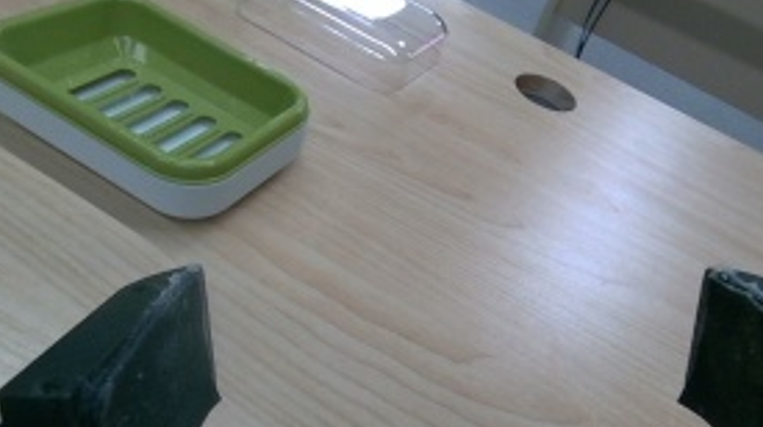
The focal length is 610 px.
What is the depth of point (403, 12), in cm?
41.6
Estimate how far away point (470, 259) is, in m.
0.302
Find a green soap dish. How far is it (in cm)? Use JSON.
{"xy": [109, 79], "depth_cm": 30.3}
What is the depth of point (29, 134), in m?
0.274
